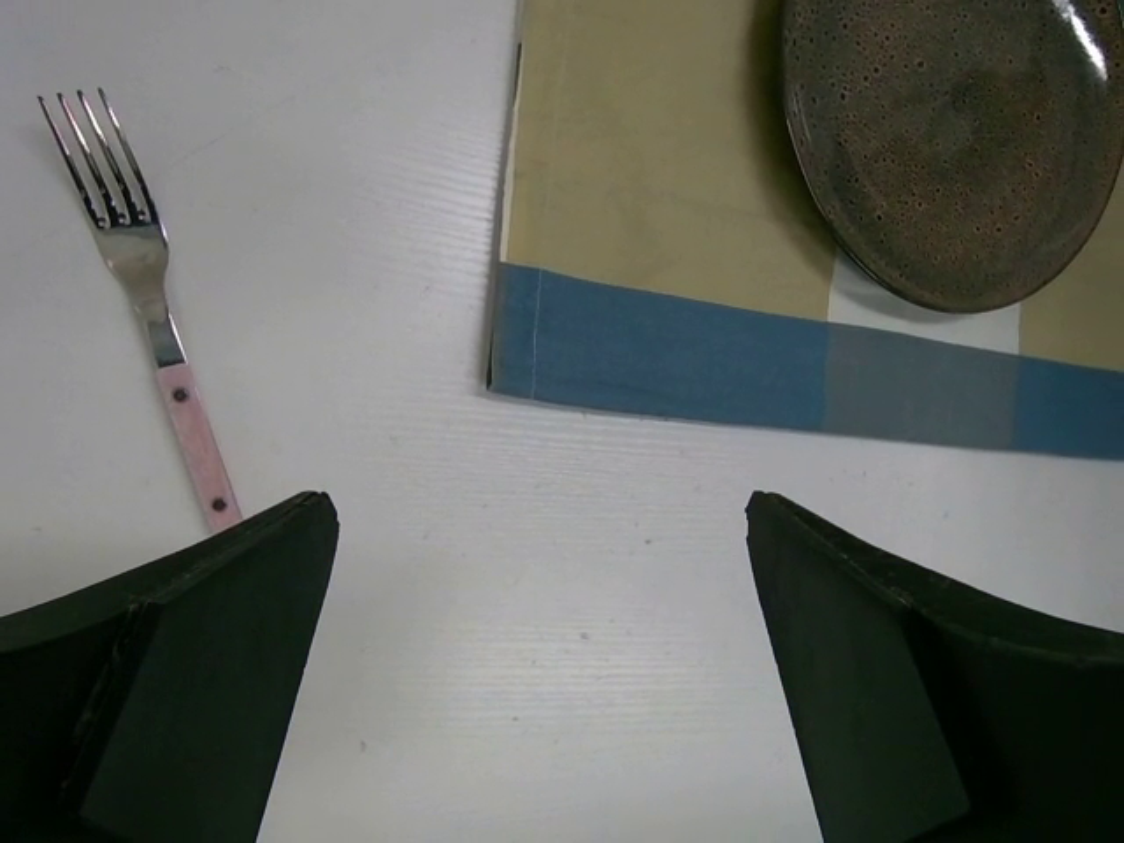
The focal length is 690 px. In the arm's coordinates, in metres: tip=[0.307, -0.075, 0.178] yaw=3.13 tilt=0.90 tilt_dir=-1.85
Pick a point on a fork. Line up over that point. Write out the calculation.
Fork: at (150, 299)
Where the gripper would land: (436, 456)
Offset right in the image ≈ -0.112 m
Offset up in the image ≈ 0.066 m
Image right, in the arm's axes = (cos(yaw), sin(yaw)) = (cos(3.13), sin(3.13)) = (-1.000, 0.012)
Image up, in the arm's axes = (-sin(yaw), cos(yaw)) = (-0.012, -1.000)
Move = offset right × image right + offset up × image up = -0.112 × (-1.000, 0.012) + 0.066 × (-0.012, -1.000) = (0.111, -0.067) m
Goal = tip + move = (0.307, -0.075) + (0.111, -0.067) = (0.418, -0.142) m
Distance to move = √(0.111² + (-0.067)²) = 0.130 m
Lined up to begin with (within 0.02 m)? 0.130 ≥ 0.02, so no
